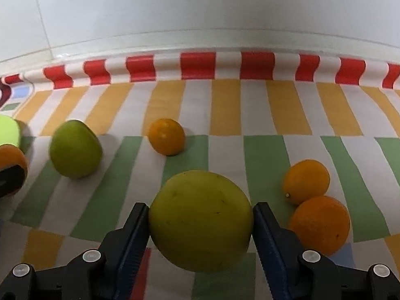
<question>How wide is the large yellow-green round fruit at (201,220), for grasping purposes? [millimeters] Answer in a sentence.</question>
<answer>Width-wise, the large yellow-green round fruit at (201,220) comes in at 47 millimeters.</answer>
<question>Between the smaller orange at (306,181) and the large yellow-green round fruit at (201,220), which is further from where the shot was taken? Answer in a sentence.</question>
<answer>Between the large yellow-green round fruit at (201,220) and the smaller orange at (306,181), the one lying at greater depth is the smaller orange.</answer>
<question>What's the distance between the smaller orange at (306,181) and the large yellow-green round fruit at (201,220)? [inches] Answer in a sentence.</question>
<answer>The Euclidean distance from the smaller orange at (306,181) to the large yellow-green round fruit at (201,220) measures 3.8 inches.</answer>
